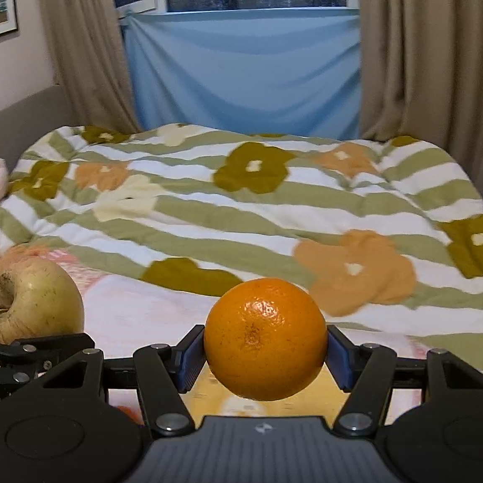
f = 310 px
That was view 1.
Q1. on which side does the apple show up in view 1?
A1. left

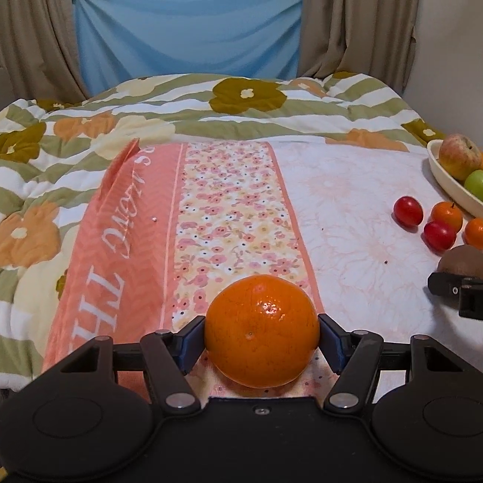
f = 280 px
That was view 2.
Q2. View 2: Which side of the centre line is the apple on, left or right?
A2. right

